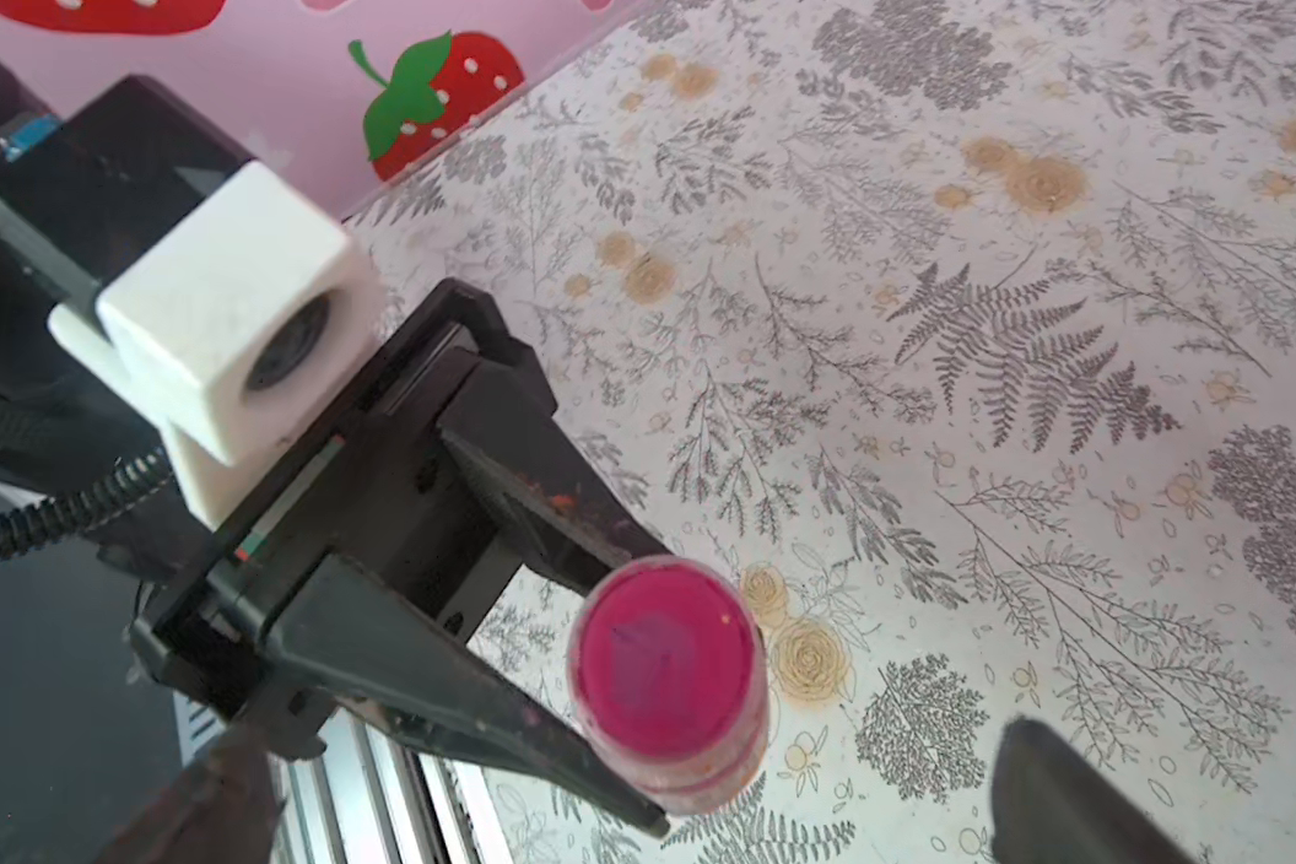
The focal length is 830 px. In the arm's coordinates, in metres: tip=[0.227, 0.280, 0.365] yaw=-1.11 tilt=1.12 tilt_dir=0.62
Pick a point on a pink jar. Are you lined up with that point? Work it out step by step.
Pink jar: pixel (660, 648)
Spot straight below the gripper: (722, 830)
Offset right in the image ≈ -0.006 m
Offset up in the image ≈ 0.023 m
Image right, in the arm's axes = (cos(yaw), sin(yaw)) = (cos(-1.11), sin(-1.11)) = (0.445, -0.896)
Image up, in the arm's axes = (-sin(yaw), cos(yaw)) = (0.896, 0.445)
Move = offset right × image right + offset up × image up = -0.006 × (0.445, -0.896) + 0.023 × (0.896, 0.445) = (0.018, 0.016) m
Target = tip + move = (0.227, 0.280) + (0.018, 0.016) = (0.245, 0.296) m
Distance to move = √(0.018² + 0.016²) = 0.024 m
Lined up (within 0.02 m)? 0.024 ≥ 0.02, so no
